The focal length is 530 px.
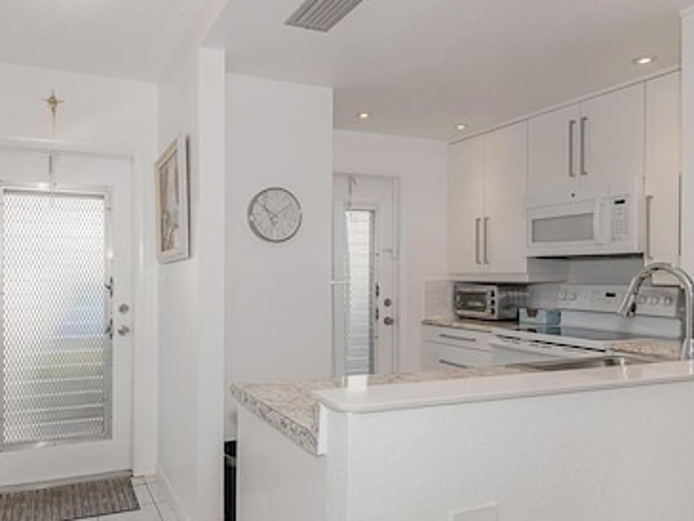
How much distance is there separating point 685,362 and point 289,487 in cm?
118

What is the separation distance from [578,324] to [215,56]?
2926 mm

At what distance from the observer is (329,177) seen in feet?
10.2

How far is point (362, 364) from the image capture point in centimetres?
410

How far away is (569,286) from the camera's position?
13.0 feet

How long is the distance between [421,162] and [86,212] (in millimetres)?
2610

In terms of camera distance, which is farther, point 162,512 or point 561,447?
point 162,512

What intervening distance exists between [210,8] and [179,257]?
3.79 feet

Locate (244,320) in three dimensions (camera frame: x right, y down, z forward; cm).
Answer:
(-57, 33, 282)

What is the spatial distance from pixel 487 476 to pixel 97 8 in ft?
8.17

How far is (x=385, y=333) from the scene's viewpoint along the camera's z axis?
4.20 meters

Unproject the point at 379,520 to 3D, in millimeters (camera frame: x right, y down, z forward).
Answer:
(59, 511, 1027)

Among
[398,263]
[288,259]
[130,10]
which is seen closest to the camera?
[130,10]

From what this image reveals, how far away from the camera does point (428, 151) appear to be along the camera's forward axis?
450cm

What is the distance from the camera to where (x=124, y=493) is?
290 centimetres

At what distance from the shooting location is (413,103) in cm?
352

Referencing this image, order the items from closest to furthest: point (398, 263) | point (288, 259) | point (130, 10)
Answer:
point (130, 10), point (288, 259), point (398, 263)

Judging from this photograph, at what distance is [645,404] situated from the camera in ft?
4.56

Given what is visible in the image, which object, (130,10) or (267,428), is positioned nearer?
(267,428)

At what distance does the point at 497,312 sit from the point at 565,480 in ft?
9.86

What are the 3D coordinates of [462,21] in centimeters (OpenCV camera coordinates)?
(47, -101, 241)

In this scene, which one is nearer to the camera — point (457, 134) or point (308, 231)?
point (308, 231)

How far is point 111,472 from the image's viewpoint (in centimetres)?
313
